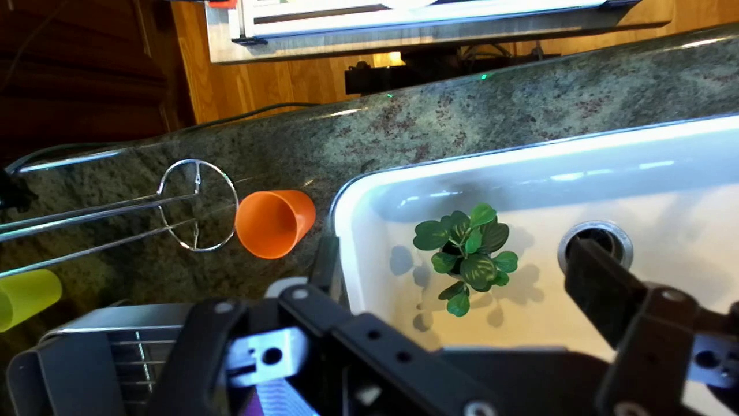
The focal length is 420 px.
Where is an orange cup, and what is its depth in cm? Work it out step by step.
Pixel: (275, 212)
Edges: (235, 224), (312, 224)
Size in the image = 312 − 235 = 77 px
Physical size ≈ 8.8 cm
Distance from the camera = focal length × physical size / size in the image = 420 × 8.8 / 77 = 48.0 cm
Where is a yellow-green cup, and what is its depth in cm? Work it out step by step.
Pixel: (32, 288)
Edges: (12, 275), (34, 314)
Size in the image = √((34 − 12)² + (314 − 275)²) = 45 px
Physical size ≈ 6.5 cm
Distance from the camera = focal length × physical size / size in the image = 420 × 6.5 / 45 = 60.7 cm
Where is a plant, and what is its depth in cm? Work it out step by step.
Pixel: (468, 237)
Edges: (451, 214), (487, 290)
Size in the image = √((487 − 451)² + (290 − 214)²) = 84 px
Physical size ≈ 12.2 cm
Distance from the camera = focal length × physical size / size in the image = 420 × 12.2 / 84 = 61.0 cm
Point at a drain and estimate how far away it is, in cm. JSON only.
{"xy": [601, 231], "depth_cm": 68.7}
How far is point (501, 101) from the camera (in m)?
0.468
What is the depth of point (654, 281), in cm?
67.6
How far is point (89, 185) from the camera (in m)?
0.624
